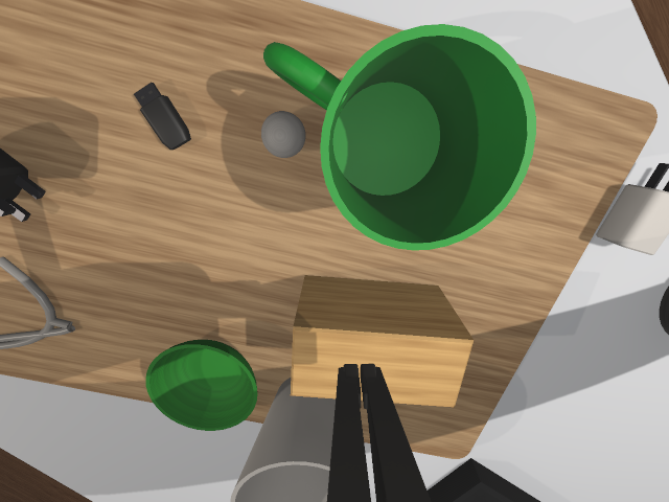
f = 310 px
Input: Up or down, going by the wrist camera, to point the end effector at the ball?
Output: Shift up.
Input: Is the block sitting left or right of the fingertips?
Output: The answer is right.
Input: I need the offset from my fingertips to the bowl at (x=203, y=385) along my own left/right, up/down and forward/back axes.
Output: Roughly 4.9 in left, 4.6 in down and 4.4 in forward.
